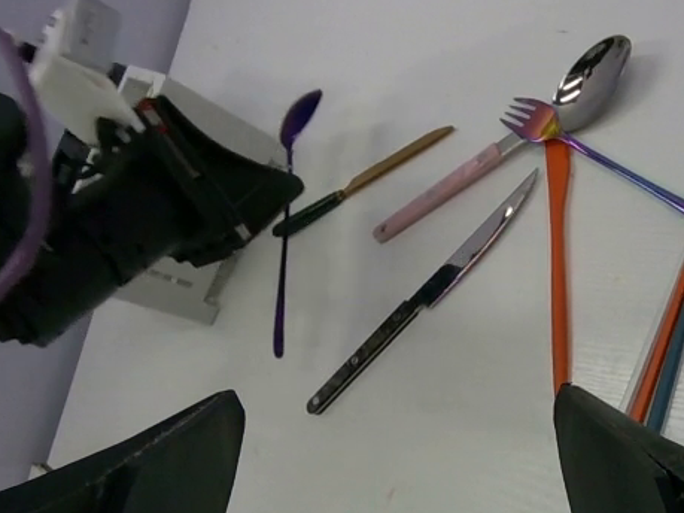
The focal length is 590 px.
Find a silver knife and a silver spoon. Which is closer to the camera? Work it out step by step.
Silver knife: at (422, 294), depth ≈ 39.2 cm
Silver spoon: at (595, 70), depth ≈ 32.3 cm
Depths: 32.3 < 39.2
Answer: silver spoon
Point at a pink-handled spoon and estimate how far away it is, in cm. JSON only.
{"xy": [440, 200], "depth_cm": 40.4}
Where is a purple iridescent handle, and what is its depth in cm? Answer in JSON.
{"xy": [669, 200], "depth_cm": 29.9}
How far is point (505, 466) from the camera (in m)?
0.325
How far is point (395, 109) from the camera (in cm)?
46.8
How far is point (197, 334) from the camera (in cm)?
58.2
